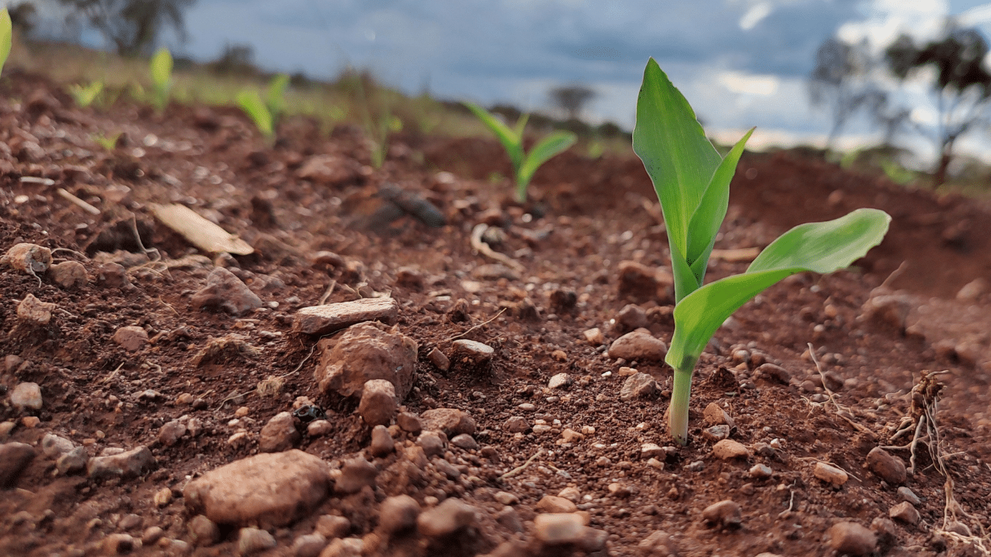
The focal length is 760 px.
Query: Need the farther of the stone seen at (260, 489) and the small rock seen at (345, 315) from the camera. Use a full sentence.
Result: Seen from the camera, of the stone seen at (260, 489) and the small rock seen at (345, 315) the further one is the small rock.
Query: What's the depth to the plant stem seen at (680, 403)? In cm, please. Round it. Use a full sentence.
Result: From the viewpoint of this photo, the plant stem seen at (680, 403) is 22 cm away.
Query: How long is the stone seen at (260, 489) physically? In cm, please. Round it. Use a full sentence.
Result: At its longest, the stone seen at (260, 489) measures roughly 3 cm.
